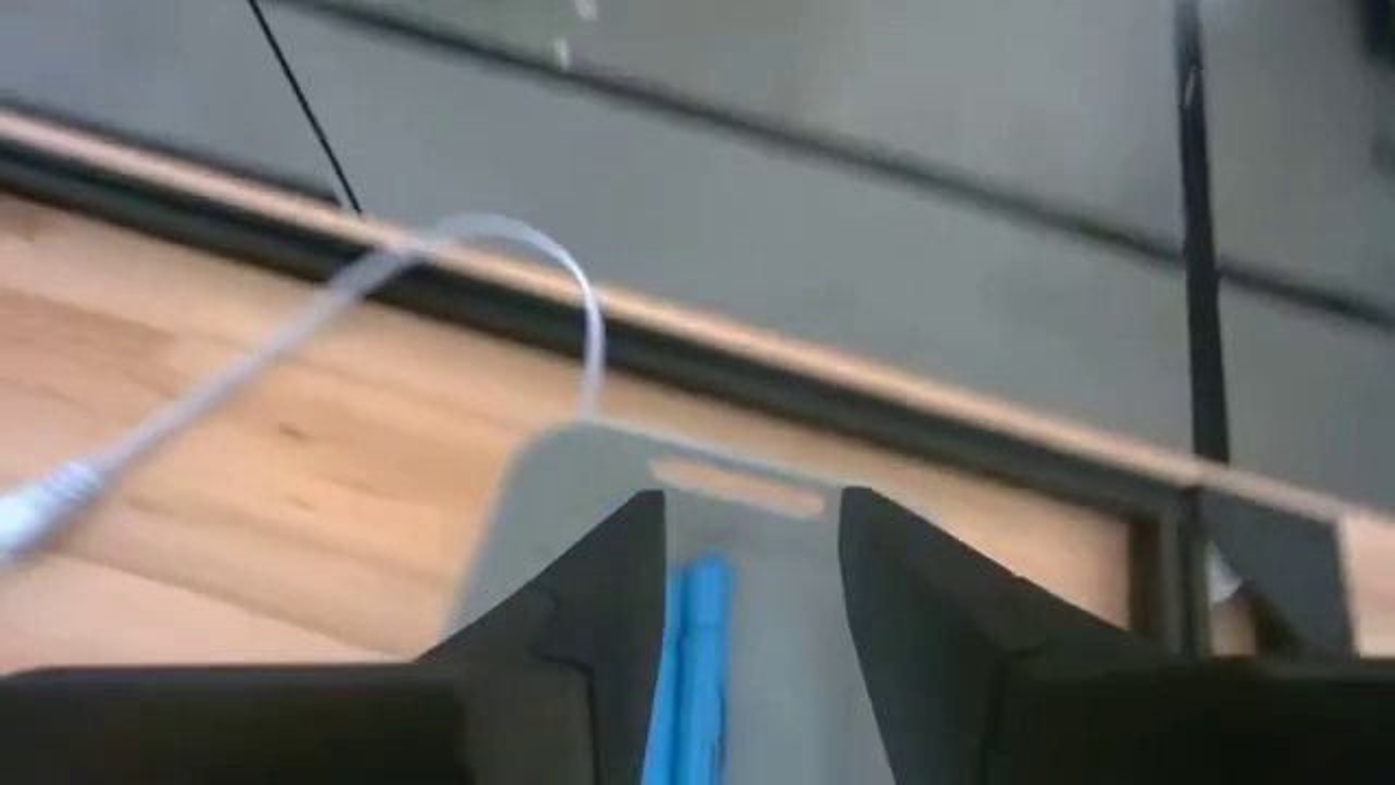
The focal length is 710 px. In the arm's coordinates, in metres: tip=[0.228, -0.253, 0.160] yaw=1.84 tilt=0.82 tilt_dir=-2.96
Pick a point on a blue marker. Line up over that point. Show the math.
Blue marker: pixel (692, 666)
Spot straight below the gripper: (680, 642)
Error right in the image ≈ 0.004 m
Error up in the image ≈ -0.007 m
Image right, in the arm's axes = (cos(yaw), sin(yaw)) = (cos(1.84), sin(1.84)) = (-0.266, 0.964)
Image up, in the arm's axes = (-sin(yaw), cos(yaw)) = (-0.964, -0.266)
Move = error right × image right + error up × image up = 0.004 × (-0.266, 0.964) + (-0.007) × (-0.964, -0.266) = (0.006, 0.006) m
New position = tip + move = (0.228, -0.253) + (0.006, 0.006) = (0.234, -0.247) m
Distance to move = √(0.006² + 0.006²) = 0.008 m
Lined up to begin with (within 0.02 m)? 0.008 < 0.02, so yes
